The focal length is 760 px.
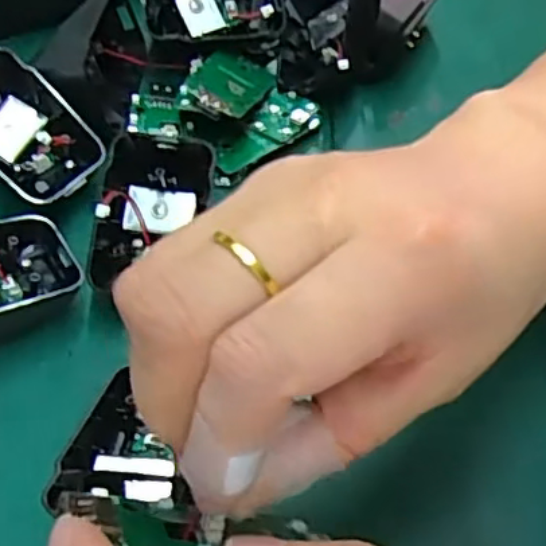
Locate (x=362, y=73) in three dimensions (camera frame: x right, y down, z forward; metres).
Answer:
(0.046, -0.100, 0.391)

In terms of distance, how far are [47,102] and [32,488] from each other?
16.9 centimetres

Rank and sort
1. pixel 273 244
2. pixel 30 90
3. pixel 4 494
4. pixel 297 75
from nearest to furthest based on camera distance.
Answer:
pixel 273 244
pixel 4 494
pixel 30 90
pixel 297 75

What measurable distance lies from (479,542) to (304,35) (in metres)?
0.264

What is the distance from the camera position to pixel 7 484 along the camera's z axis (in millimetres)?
278

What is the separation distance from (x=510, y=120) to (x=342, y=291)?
0.319ft

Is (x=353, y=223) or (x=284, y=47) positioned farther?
(x=284, y=47)

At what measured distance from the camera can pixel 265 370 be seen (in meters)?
0.136

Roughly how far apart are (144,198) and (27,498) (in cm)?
12.8

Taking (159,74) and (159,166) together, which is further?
(159,74)

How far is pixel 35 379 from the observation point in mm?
303

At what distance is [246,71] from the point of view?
0.378m

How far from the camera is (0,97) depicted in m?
0.347

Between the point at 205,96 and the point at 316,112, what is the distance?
0.199ft

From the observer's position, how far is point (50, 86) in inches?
13.56

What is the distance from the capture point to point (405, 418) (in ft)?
0.568

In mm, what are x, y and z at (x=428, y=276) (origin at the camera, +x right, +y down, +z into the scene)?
(29, 1, 142)

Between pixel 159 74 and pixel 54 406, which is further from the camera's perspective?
pixel 159 74

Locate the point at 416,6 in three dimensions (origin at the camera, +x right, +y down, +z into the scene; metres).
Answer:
(0.071, -0.132, 0.384)

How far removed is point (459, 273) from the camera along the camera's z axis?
5.74 inches

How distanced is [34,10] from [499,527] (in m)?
0.327

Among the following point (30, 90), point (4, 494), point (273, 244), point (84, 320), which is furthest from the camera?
point (30, 90)

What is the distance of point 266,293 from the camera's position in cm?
14.5
